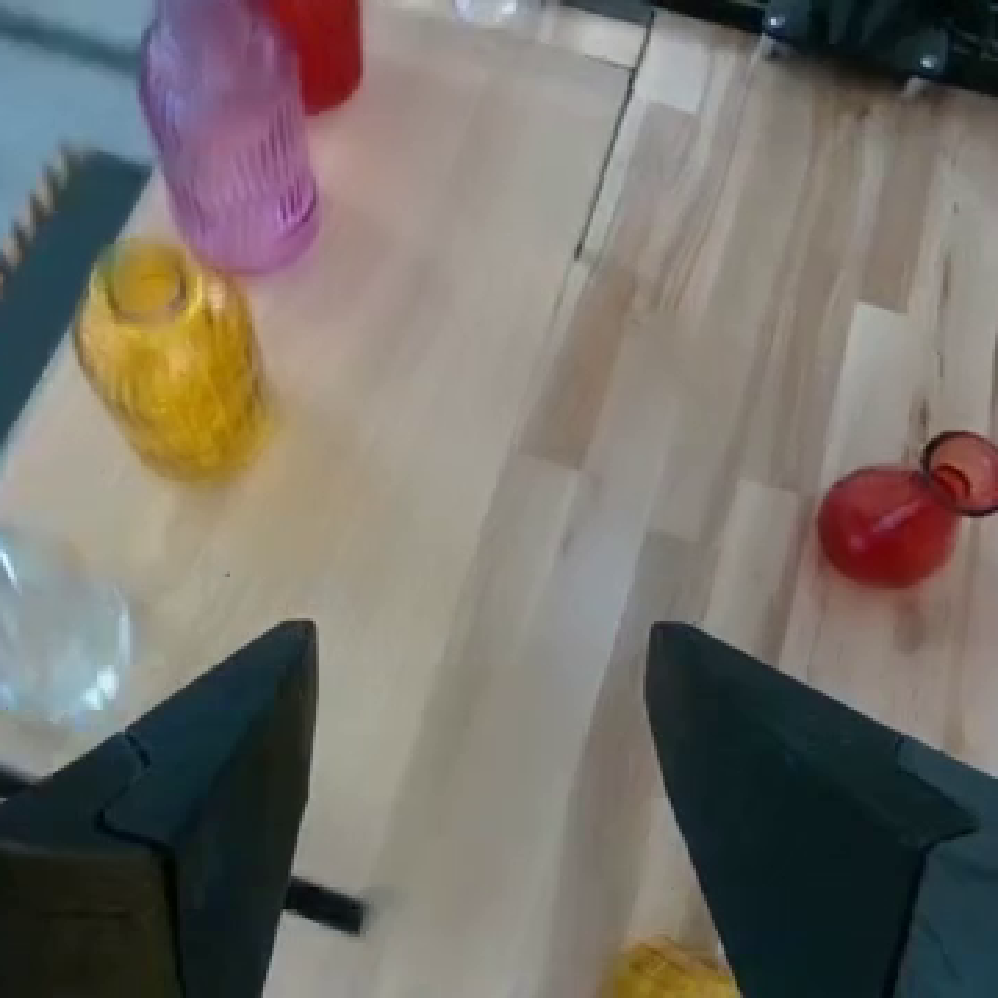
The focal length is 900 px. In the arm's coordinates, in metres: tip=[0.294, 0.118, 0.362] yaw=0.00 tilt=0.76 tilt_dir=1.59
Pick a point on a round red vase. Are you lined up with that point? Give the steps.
Round red vase: pixel (896, 508)
Going straight down, the gripper lands at: (455, 844)
Offset right in the picture ≈ 0.225 m
Offset up in the picture ≈ 0.154 m
Picture right, in the arm's axes = (cos(yaw), sin(yaw)) = (cos(0.00), sin(0.00)) = (1.000, 0.000)
Picture up, in the arm's axes = (-sin(yaw), cos(yaw)) = (0.000, 1.000)
Move = offset right * picture right + offset up * picture up = 0.225 * (1.000, 0.000) + 0.154 * (0.000, 1.000) = (0.225, 0.154) m
Goal = tip + move = (0.294, 0.118) + (0.225, 0.154) = (0.519, 0.272) m
Length of the move = sqrt(0.225^2 + 0.154^2) = 0.273 m
Lined up (within 0.02 m)? 0.273 >= 0.02, so no
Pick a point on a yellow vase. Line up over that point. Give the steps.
Yellow vase: pixel (164, 328)
Going straight down, the gripper lands at: (455, 844)
Offset right in the picture ≈ -0.094 m
Offset up in the picture ≈ 0.142 m
Picture right, in the arm's axes = (cos(yaw), sin(yaw)) = (cos(0.00), sin(0.00)) = (1.000, 0.000)
Picture up, in the arm's axes = (-sin(yaw), cos(yaw)) = (0.000, 1.000)
Move = offset right * picture right + offset up * picture up = -0.094 * (1.000, 0.000) + 0.142 * (0.000, 1.000) = (-0.094, 0.142) m
Goal = tip + move = (0.294, 0.118) + (-0.094, 0.142) = (0.200, 0.260) m
Length of the move = sqrt((-0.094)^2 + 0.142^2) = 0.170 m
Already lined up (within 0.02 m)? 0.170 >= 0.02, so no
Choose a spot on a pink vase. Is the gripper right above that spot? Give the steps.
Pink vase: pixel (220, 65)
Going straight down, the gripper lands at: (455, 844)
Offset right in the picture ≈ -0.083 m
Offset up in the picture ≈ 0.247 m
Picture right, in the arm's axes = (cos(yaw), sin(yaw)) = (cos(0.00), sin(0.00)) = (1.000, 0.000)
Picture up, in the arm's axes = (-sin(yaw), cos(yaw)) = (0.000, 1.000)
Move = offset right * picture right + offset up * picture up = -0.083 * (1.000, 0.000) + 0.247 * (0.000, 1.000) = (-0.083, 0.247) m
Goal = tip + move = (0.294, 0.118) + (-0.083, 0.247) = (0.211, 0.365) m
Length of the move = sqrt((-0.083)^2 + 0.247^2) = 0.261 m
Lined up (within 0.02 m)? 0.261 >= 0.02, so no
